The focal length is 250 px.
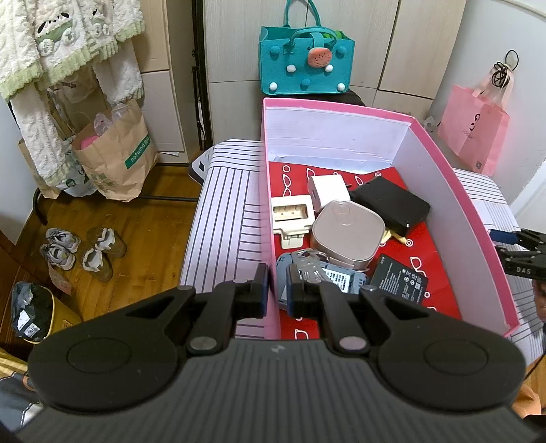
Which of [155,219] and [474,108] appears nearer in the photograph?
[474,108]

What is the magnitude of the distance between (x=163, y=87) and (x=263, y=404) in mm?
1180

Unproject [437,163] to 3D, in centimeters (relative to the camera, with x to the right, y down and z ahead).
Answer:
(19.3, -5.6, 25.7)

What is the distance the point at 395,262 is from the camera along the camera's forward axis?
0.783ft

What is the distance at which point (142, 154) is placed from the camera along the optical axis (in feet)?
3.06

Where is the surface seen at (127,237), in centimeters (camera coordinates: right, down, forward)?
(-67.0, 12.1, 100.7)

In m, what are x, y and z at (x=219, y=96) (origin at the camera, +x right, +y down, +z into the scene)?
(-0.224, -0.451, 0.926)

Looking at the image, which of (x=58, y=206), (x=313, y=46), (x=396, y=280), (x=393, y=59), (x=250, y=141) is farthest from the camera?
(x=58, y=206)

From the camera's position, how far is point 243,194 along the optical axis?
325mm

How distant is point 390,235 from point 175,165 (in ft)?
4.06

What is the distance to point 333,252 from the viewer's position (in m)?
0.25

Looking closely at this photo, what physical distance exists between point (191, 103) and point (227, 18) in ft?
1.80

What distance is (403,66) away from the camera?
869 mm

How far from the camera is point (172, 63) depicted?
0.88 metres

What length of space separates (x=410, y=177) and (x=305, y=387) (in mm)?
333

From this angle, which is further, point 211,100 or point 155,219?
point 155,219

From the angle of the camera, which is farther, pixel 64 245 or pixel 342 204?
pixel 64 245

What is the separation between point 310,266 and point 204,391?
20.3 centimetres

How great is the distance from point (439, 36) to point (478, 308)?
1.14 metres

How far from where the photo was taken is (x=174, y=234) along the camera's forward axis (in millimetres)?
1038

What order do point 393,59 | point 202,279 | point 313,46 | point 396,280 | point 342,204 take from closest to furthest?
point 396,280, point 202,279, point 342,204, point 313,46, point 393,59

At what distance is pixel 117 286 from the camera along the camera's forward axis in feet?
2.84

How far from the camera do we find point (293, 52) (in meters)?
0.66
